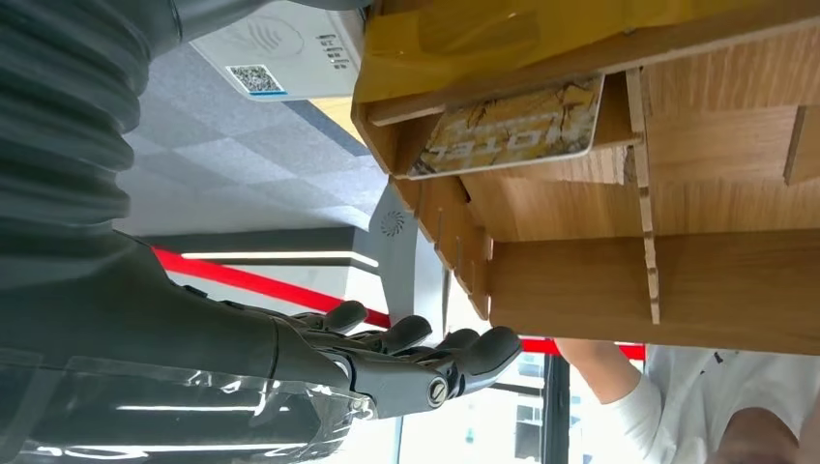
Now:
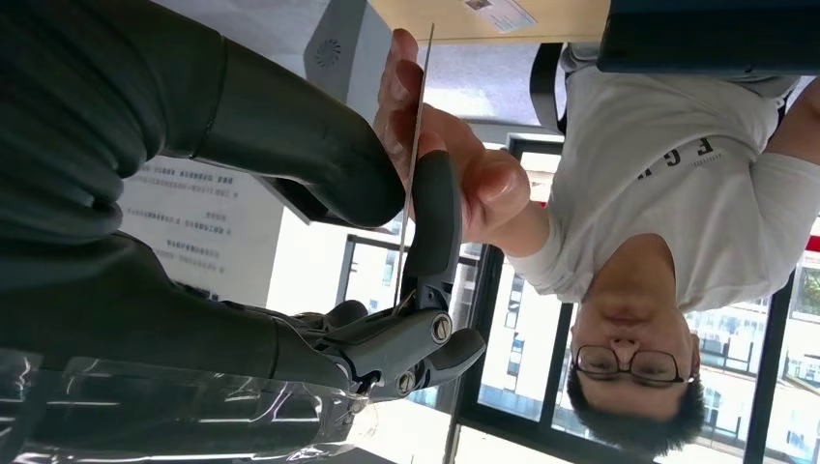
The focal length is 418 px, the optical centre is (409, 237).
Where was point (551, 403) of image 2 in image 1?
out of view
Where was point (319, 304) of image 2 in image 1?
[375, 450]
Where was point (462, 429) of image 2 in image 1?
out of view
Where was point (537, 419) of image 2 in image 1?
out of view
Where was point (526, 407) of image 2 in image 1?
out of view
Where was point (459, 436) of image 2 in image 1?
out of view
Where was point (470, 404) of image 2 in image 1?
out of view
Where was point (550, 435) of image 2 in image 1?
out of view
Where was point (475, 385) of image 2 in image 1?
out of view
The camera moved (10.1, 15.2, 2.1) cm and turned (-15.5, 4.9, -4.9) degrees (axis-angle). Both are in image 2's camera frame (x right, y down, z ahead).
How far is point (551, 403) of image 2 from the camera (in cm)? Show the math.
Same point in image 1: out of view, so can't triangulate
Depth by eye ≈ 341.8 cm
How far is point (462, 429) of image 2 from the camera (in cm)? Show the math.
Same point in image 1: out of view, so can't triangulate
Depth by eye ≈ 362.7 cm
